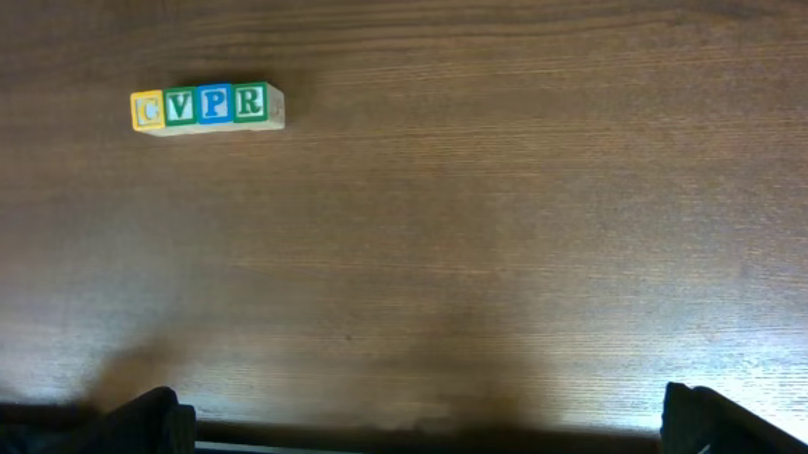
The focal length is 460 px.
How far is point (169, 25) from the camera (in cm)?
38.9
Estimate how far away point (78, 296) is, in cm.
42.5
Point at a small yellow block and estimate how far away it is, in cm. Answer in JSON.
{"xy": [147, 104], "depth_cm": 36.6}
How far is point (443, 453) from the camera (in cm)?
37.4
